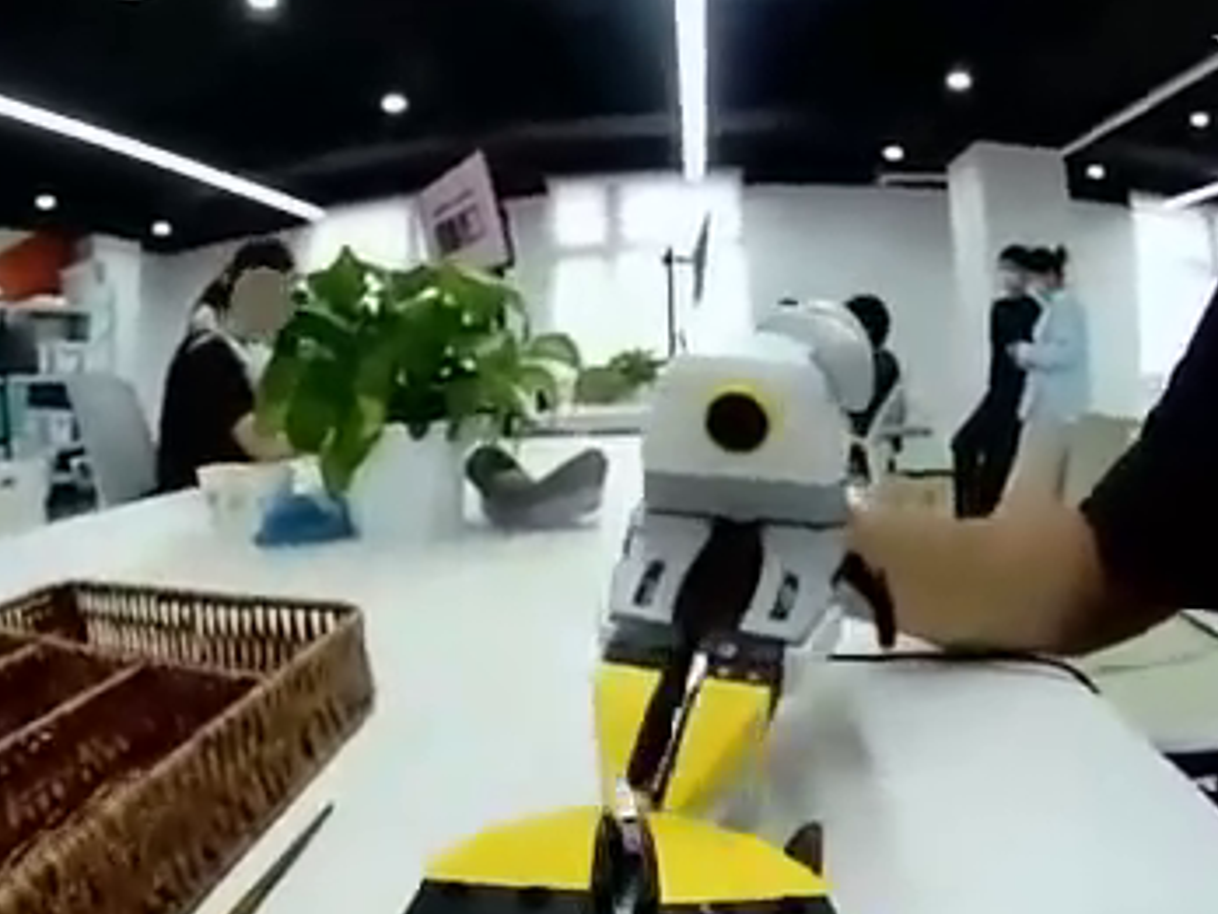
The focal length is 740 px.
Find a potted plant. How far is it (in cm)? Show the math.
Location: (397, 365)
Edge pixels: (323, 477), (479, 275)
Span in the image = sqrt((479 - 323)^2 + (477 - 275)^2) = 255 px
Actual span: about 25.9 cm
Distance = focal length * actual span / span in the image = 740 * 25.9 / 255 = 75.2 cm
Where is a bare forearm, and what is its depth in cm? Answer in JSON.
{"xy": [1013, 579], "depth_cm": 37.5}
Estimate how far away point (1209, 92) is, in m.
2.901
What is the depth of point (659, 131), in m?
4.491
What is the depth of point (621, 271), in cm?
504.4
